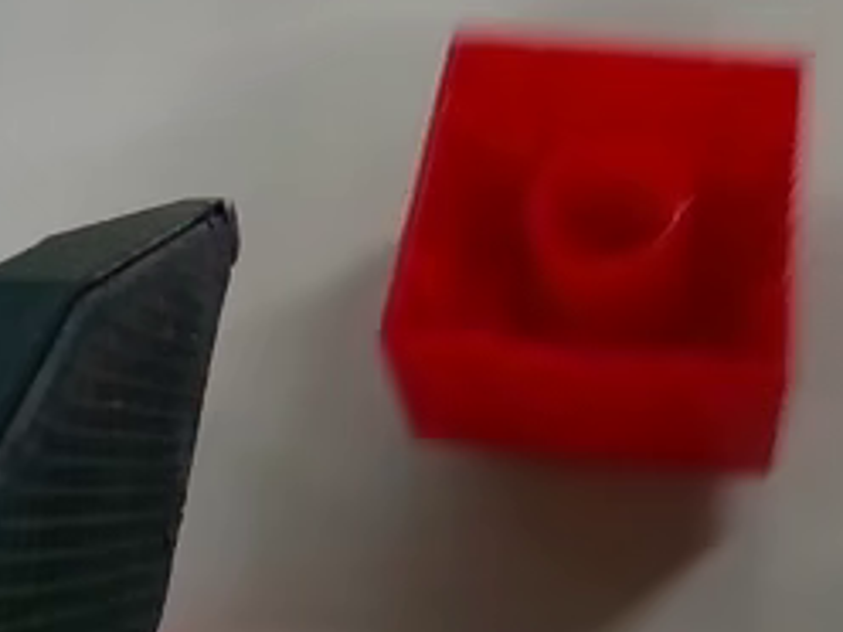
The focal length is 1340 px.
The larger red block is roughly 3.4 cm across.
